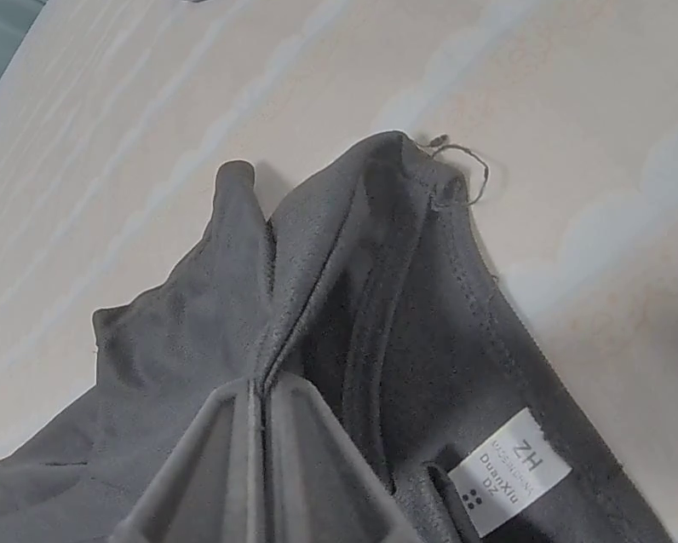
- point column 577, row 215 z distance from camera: 12cm.
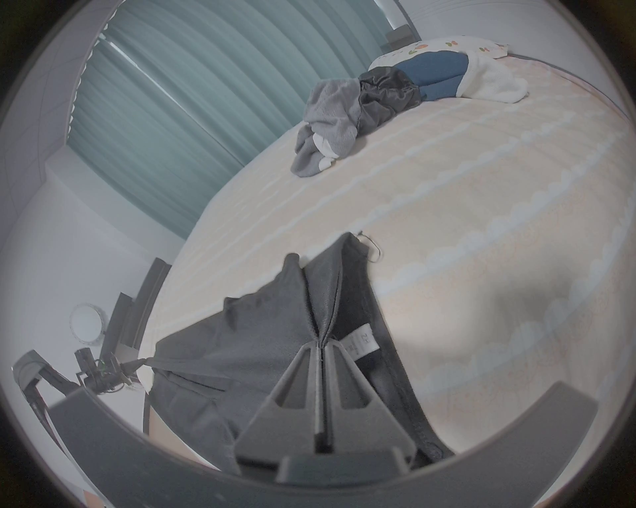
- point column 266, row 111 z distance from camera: 111cm.
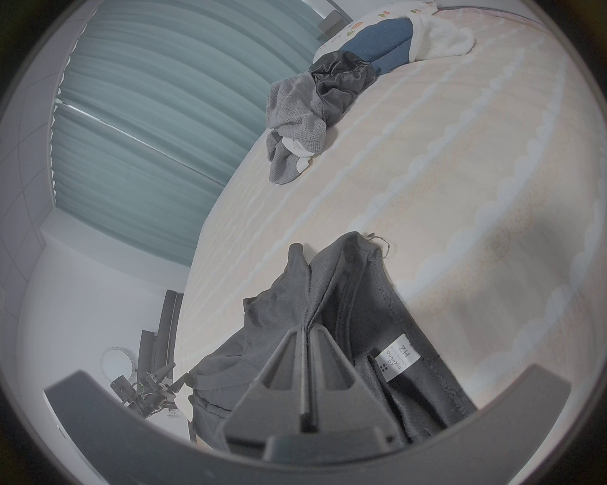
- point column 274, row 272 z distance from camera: 23cm.
